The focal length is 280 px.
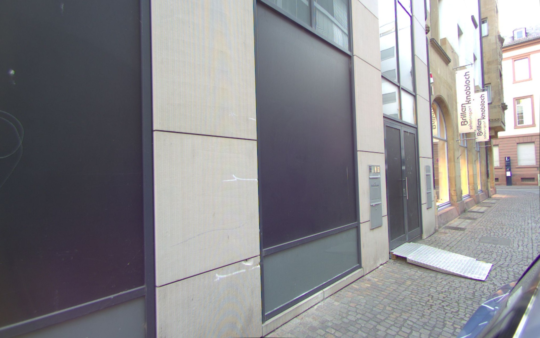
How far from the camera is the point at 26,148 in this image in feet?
4.65

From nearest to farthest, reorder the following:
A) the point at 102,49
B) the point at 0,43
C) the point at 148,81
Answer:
the point at 0,43 < the point at 102,49 < the point at 148,81

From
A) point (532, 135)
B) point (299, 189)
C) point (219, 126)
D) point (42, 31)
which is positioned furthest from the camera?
point (532, 135)

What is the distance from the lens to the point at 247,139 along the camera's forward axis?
250 cm

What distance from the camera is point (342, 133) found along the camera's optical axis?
12.2ft

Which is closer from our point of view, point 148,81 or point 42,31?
point 42,31

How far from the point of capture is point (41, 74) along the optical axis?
1481 millimetres

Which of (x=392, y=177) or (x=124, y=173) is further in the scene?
(x=392, y=177)

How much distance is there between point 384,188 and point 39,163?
4.47 metres

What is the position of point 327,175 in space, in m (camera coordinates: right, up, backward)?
(0.74, -0.12, -3.41)

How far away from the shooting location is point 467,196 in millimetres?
11437

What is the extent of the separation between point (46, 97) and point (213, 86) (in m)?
1.08

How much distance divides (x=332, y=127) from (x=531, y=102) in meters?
34.7

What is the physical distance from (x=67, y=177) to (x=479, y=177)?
18828 mm

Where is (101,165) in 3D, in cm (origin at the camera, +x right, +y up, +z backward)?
(-99, 0, -167)

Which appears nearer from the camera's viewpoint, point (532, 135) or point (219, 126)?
point (219, 126)

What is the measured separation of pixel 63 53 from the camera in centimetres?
156

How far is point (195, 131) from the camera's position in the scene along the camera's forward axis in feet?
6.95

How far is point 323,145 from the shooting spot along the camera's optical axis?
11.3 ft

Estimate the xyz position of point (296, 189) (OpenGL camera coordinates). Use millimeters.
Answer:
(327, -246, -3004)

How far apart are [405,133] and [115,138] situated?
534 centimetres

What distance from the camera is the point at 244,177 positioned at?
2.45 meters

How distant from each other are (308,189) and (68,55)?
242 centimetres
